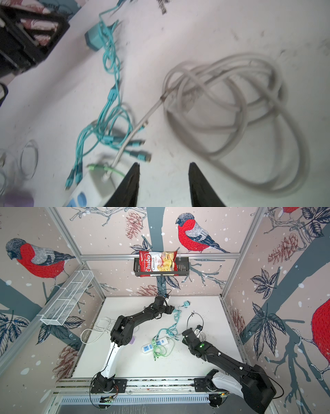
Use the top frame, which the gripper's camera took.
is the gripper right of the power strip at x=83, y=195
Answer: Yes.
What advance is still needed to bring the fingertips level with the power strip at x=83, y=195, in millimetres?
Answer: 45 millimetres.
